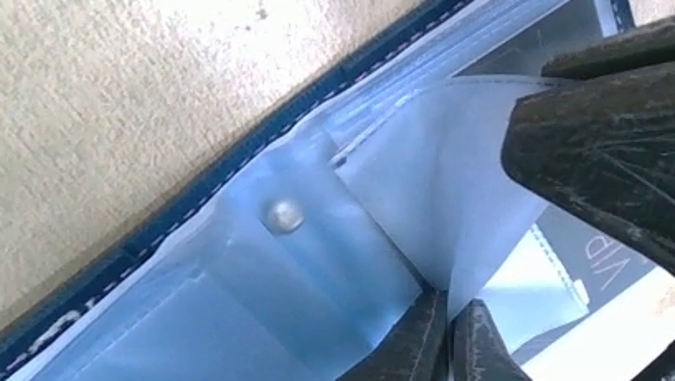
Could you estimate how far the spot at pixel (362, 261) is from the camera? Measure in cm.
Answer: It's 14 cm away.
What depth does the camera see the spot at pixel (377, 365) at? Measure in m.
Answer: 0.10 m.
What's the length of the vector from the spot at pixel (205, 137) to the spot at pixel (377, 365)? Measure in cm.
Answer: 4 cm
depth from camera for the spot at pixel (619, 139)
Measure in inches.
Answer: 3 in from the camera.
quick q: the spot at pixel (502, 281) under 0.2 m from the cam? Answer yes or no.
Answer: Yes.
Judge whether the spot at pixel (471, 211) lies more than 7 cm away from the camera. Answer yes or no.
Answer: Yes.
